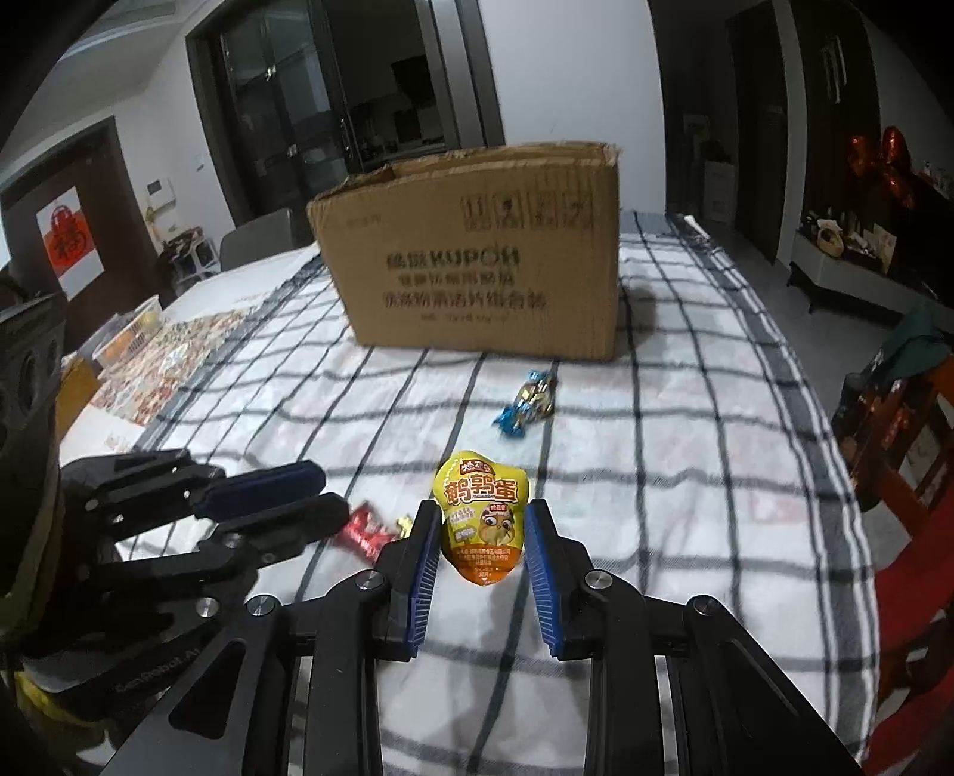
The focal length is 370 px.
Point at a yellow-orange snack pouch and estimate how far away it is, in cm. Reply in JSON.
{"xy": [482, 496], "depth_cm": 12.0}
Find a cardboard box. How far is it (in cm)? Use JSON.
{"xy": [482, 249], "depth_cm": 22.6}
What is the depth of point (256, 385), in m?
0.334
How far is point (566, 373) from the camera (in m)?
0.266
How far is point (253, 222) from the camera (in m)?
0.792
